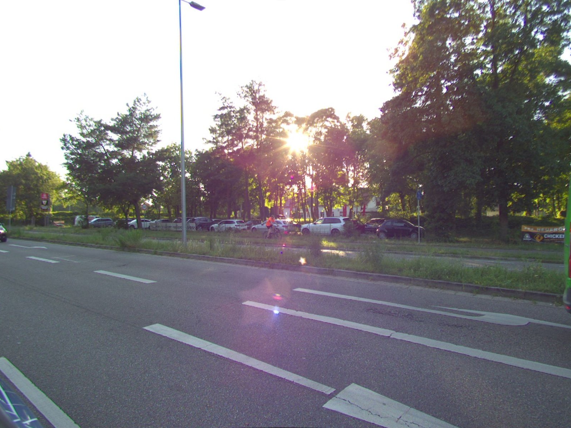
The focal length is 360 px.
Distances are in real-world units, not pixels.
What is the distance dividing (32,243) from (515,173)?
29097 millimetres

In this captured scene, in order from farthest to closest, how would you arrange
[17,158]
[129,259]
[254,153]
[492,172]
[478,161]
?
[17,158] → [254,153] → [492,172] → [478,161] → [129,259]

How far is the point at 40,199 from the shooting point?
6065cm

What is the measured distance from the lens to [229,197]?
5979 centimetres

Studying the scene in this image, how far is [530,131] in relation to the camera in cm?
1866

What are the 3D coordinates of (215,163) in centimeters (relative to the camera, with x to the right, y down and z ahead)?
(-1068, -748, 5394)

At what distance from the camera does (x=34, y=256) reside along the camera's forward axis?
14.2m

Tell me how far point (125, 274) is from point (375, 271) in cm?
624

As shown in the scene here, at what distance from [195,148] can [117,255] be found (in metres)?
43.3

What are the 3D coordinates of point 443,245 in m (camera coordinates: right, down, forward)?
(9.23, 1.82, 20.86)

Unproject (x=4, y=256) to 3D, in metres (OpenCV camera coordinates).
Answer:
(-11.10, 1.65, 13.99)

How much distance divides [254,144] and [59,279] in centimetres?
4145

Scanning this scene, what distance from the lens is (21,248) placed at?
18043 millimetres

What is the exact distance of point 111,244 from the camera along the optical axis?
17.3m

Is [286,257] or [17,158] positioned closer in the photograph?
[286,257]

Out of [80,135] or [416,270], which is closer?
[416,270]

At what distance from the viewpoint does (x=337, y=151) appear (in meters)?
48.8

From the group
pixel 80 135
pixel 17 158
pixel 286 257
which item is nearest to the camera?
pixel 286 257

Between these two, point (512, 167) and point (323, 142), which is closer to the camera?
point (512, 167)

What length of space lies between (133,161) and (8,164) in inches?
1841

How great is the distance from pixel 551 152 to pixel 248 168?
4353cm

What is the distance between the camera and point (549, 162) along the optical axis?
20.1 m

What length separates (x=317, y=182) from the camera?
46014 millimetres
